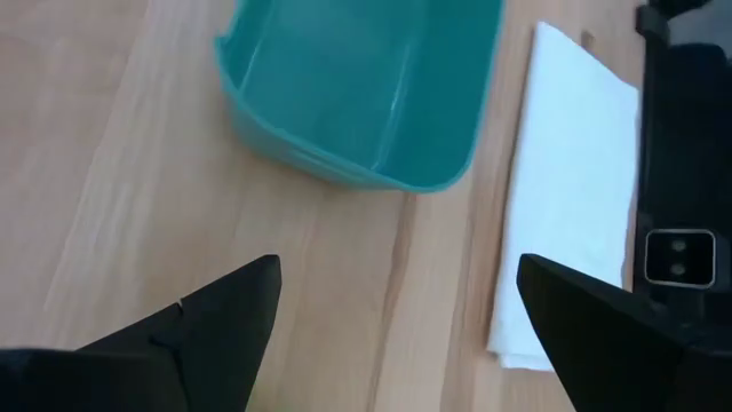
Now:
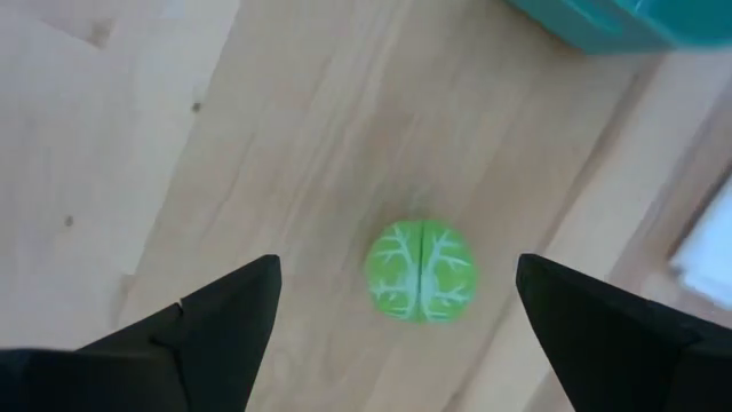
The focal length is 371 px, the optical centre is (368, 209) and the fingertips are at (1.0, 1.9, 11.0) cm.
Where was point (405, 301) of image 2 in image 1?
out of view
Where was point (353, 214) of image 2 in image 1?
out of view
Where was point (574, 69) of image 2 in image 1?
[350, 203]
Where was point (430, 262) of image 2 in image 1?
out of view
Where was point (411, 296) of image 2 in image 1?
out of view
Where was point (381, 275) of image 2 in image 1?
out of view
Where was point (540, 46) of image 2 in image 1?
[313, 188]
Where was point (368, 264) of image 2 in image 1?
out of view
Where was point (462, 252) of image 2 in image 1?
out of view
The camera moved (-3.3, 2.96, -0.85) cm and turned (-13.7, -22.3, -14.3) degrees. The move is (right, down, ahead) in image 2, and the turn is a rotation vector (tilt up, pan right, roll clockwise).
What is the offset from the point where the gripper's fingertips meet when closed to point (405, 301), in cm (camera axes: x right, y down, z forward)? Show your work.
In image 1: out of view, so can't triangulate
Depth by eye ≈ 15.7 cm
Right of the camera = (x - centre x) * depth / focal length = (405 - 368) * 15.7 / 371 = 1.6 cm
Down from the camera = (y - centre y) * depth / focal length = (301 - 209) * 15.7 / 371 = 3.9 cm
From the fingertips = (right, down, depth) - fingertips = (1.6, 3.9, 15.7) - (1.0, 1.9, 11.0) = (0.6, 2.0, 4.7) cm
Between the fingers? no
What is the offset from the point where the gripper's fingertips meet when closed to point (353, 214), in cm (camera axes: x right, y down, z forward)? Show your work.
In image 1: out of view, so can't triangulate
Depth by eye ≈ 18.6 cm
Right of the camera = (x - centre x) * depth / focal length = (353 - 368) * 18.6 / 371 = -0.8 cm
Down from the camera = (y - centre y) * depth / focal length = (214 - 209) * 18.6 / 371 = 0.3 cm
From the fingertips = (right, down, depth) - fingertips = (-0.8, 0.3, 18.6) - (1.0, 1.9, 11.0) = (-1.8, -1.6, 7.6) cm
Between the fingers? no
